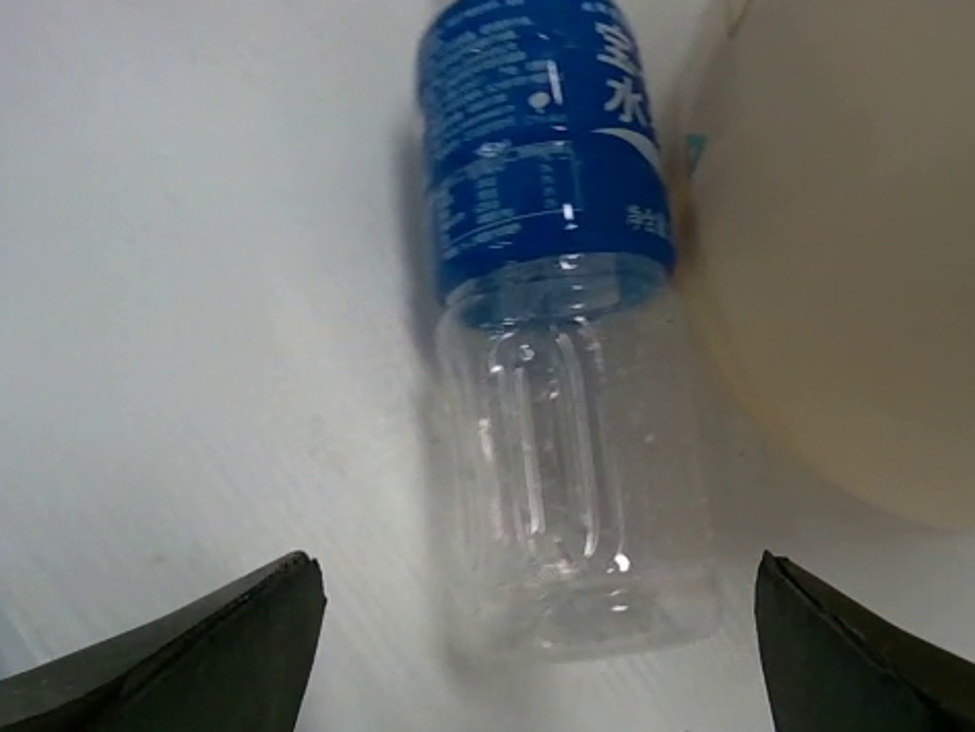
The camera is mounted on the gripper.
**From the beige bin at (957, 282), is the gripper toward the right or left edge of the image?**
Left

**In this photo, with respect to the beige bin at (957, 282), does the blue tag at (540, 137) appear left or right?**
Left

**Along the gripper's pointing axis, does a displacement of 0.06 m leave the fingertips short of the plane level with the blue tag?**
Yes

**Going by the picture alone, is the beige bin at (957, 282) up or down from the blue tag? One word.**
Down

